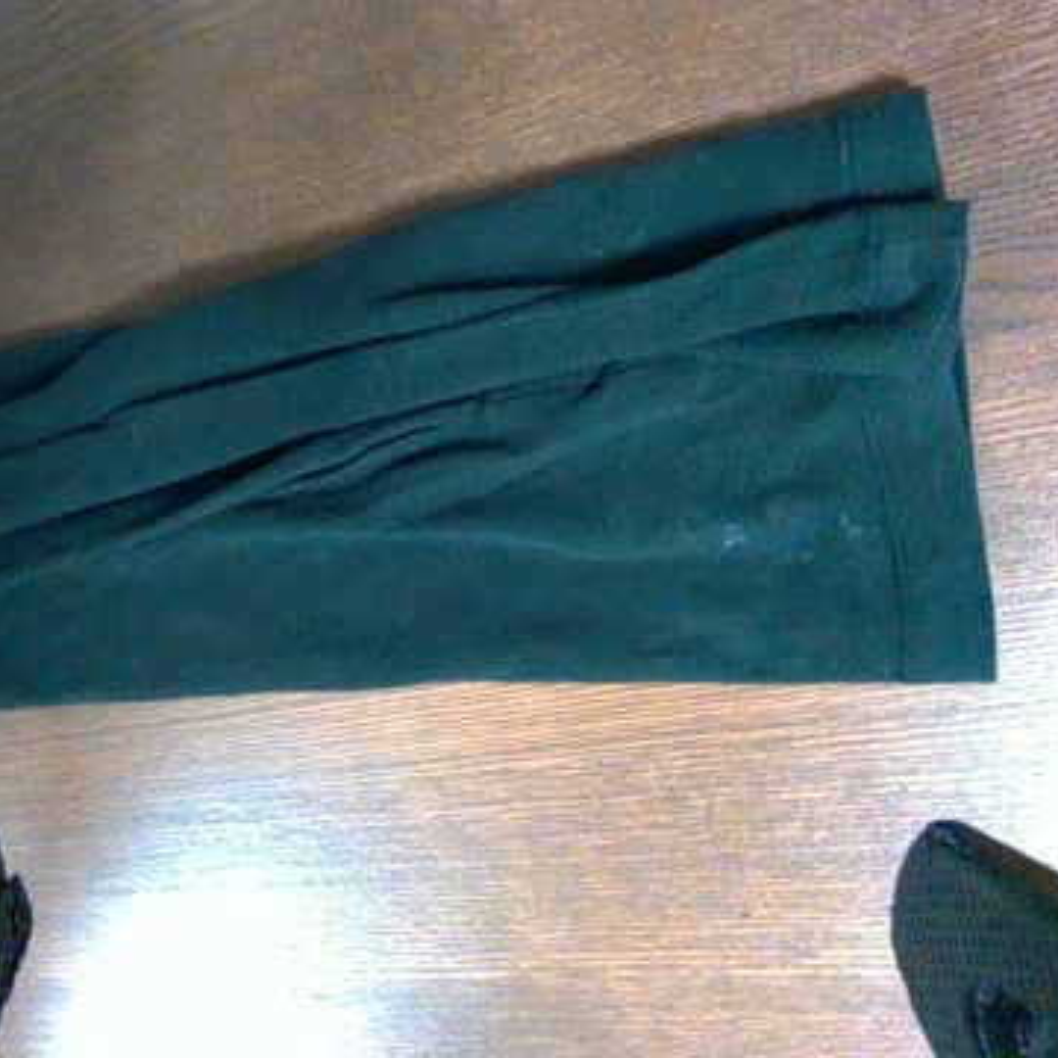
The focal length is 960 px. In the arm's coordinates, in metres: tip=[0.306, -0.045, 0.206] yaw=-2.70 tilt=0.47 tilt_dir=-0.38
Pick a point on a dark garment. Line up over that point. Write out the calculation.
Dark garment: pixel (556, 442)
Going straight down, the gripper lands at: (681, 581)
Offset right in the image ~ -0.038 m
Offset up in the image ~ 0.043 m
Image right, in the arm's axes = (cos(yaw), sin(yaw)) = (cos(-2.70), sin(-2.70)) = (-0.904, -0.427)
Image up, in the arm's axes = (-sin(yaw), cos(yaw)) = (0.427, -0.904)
Move = offset right * image right + offset up * image up = -0.038 * (-0.904, -0.427) + 0.043 * (0.427, -0.904) = (0.053, -0.023) m
Target = tip + move = (0.306, -0.045) + (0.053, -0.023) = (0.359, -0.068) m
Length of the move = sqrt(0.053**2 + (-0.023)**2) = 0.058 m
Lined up before the move (within 0.02 m)? 0.058 >= 0.02, so no
